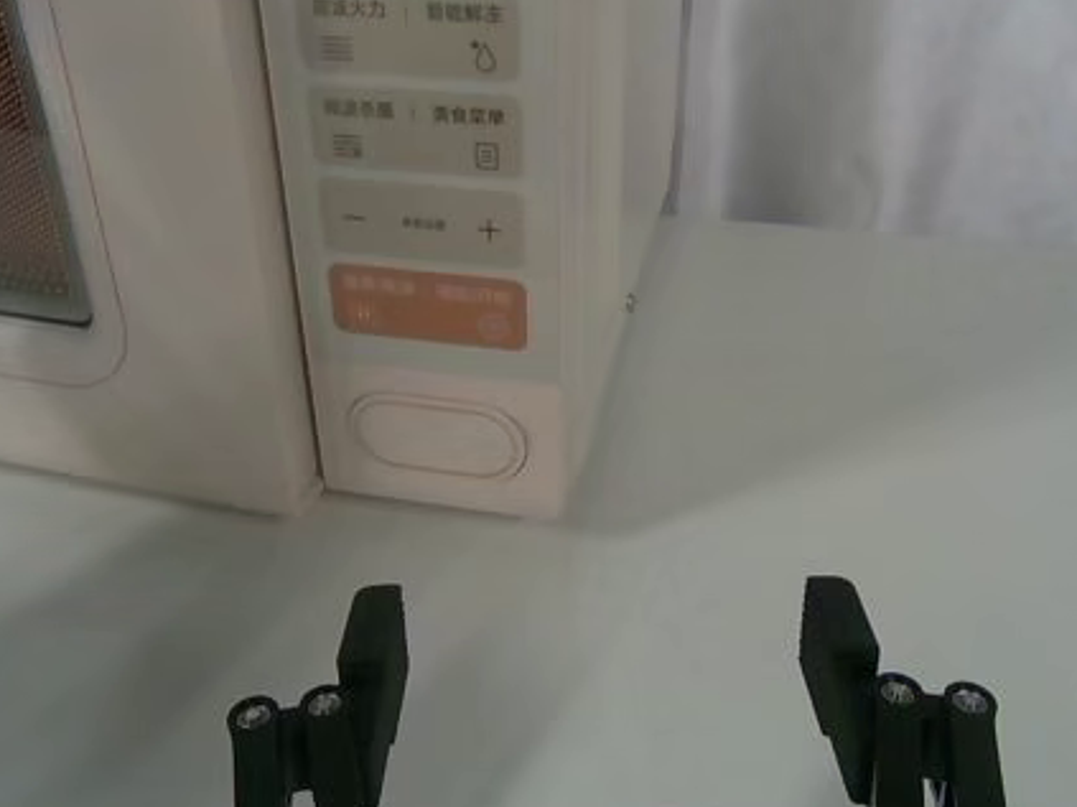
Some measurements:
From the look of it, the button seen at 436,434 is 31.4 centimetres from the camera.
The object referred to as the button seen at 436,434 is roughly 5.6 centimetres long.
The longest measurement of the orange key seen at 426,306 is around 5.8 centimetres.
The orange key seen at 426,306 is at a depth of 29.1 centimetres.
